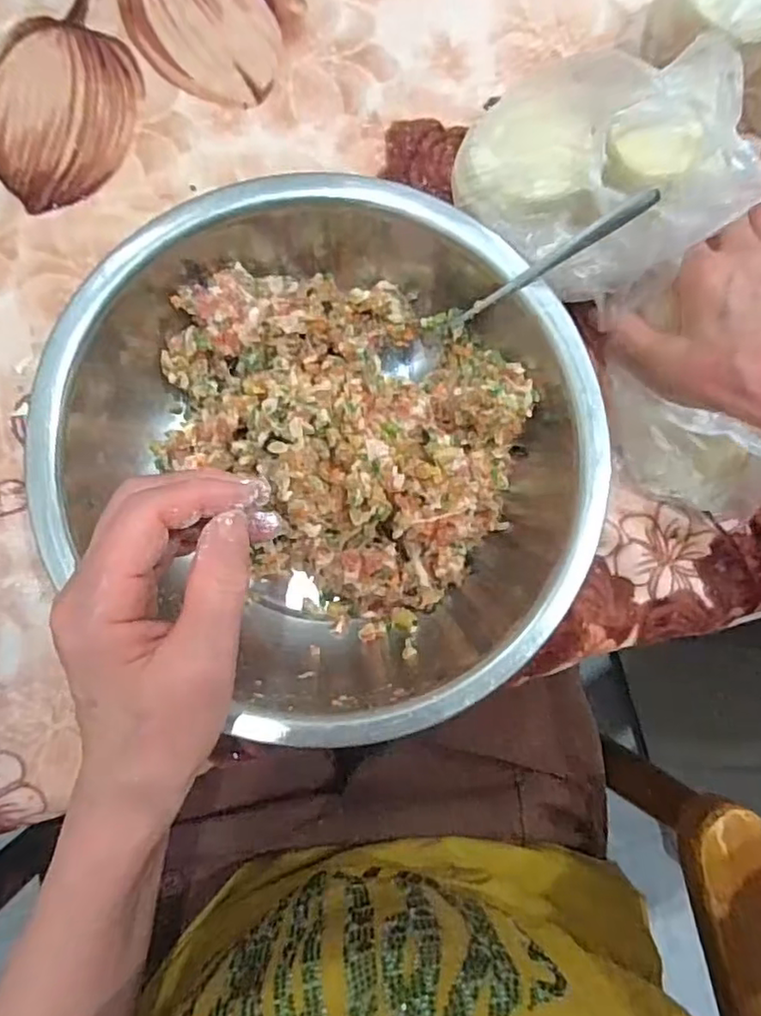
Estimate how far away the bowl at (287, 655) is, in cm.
33.8
